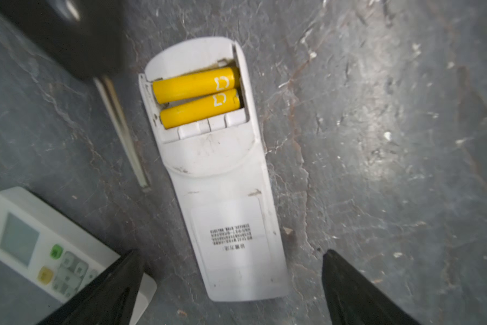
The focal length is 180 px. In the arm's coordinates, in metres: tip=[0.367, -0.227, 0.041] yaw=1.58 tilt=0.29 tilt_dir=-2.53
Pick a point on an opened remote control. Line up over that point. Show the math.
Opened remote control: at (220, 197)
Going straight down, the gripper lands at: (233, 241)
Offset right in the image ≈ -0.008 m
Offset up in the image ≈ 0.027 m
Image right, in the arm's axes = (cos(yaw), sin(yaw)) = (cos(1.58), sin(1.58)) = (-0.009, 1.000)
Image up, in the arm's axes = (-sin(yaw), cos(yaw)) = (-1.000, -0.009)
Move = offset right * image right + offset up * image up = -0.008 * (-0.009, 1.000) + 0.027 * (-1.000, -0.009) = (-0.027, -0.008) m
Goal = tip + move = (0.367, -0.227) + (-0.027, -0.008) = (0.340, -0.235) m
Distance to move = sqrt((-0.027)^2 + (-0.008)^2) = 0.028 m
Already lined up (within 0.02 m)? 0.028 >= 0.02, so no
